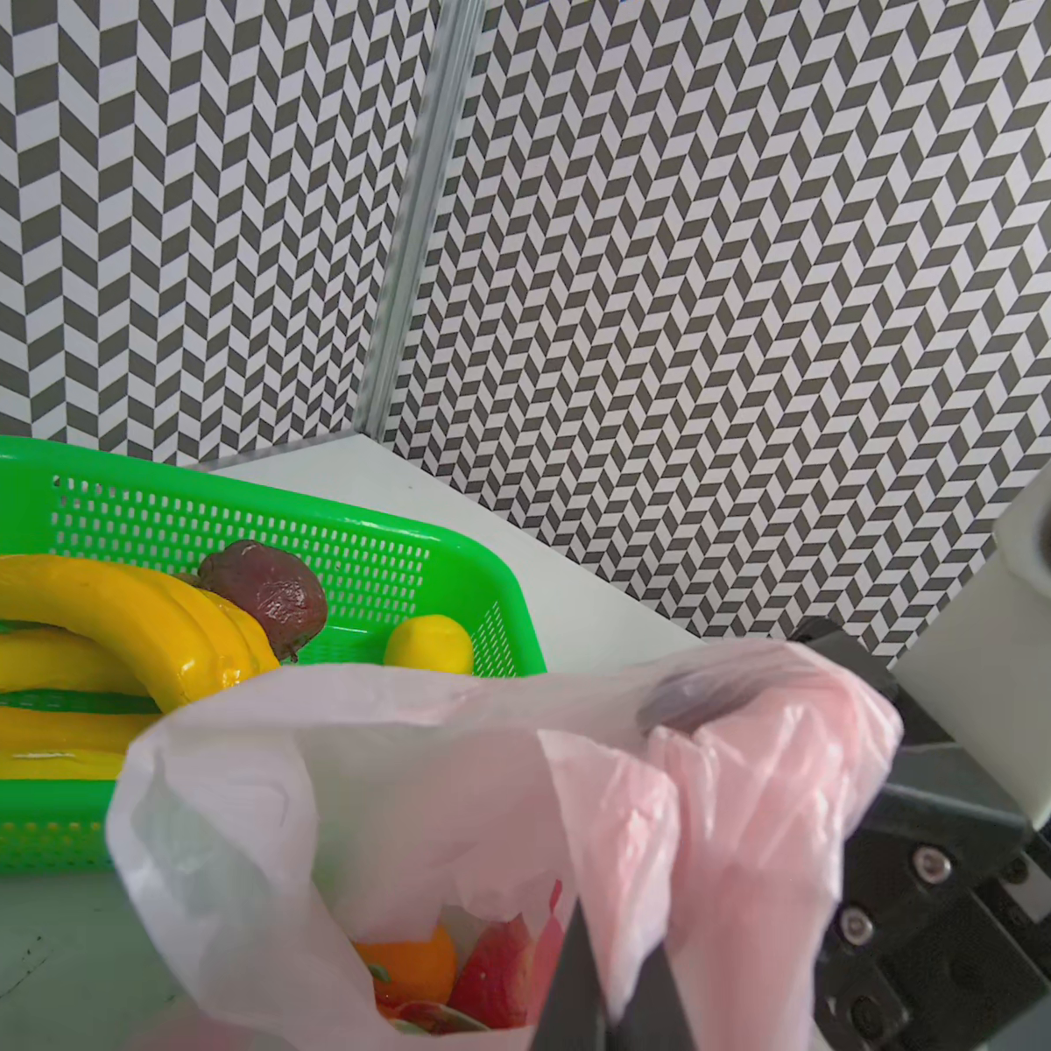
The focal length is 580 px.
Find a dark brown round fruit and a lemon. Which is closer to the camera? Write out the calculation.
Dark brown round fruit: at (251, 574), depth ≈ 39.7 cm
Lemon: at (426, 640), depth ≈ 44.4 cm
Comparison: 39.7 < 44.4
Closer to the camera: dark brown round fruit
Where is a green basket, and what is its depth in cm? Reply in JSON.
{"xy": [176, 505], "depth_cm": 41.0}
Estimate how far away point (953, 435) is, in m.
0.663
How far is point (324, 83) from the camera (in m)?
0.550
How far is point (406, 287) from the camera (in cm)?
76.5
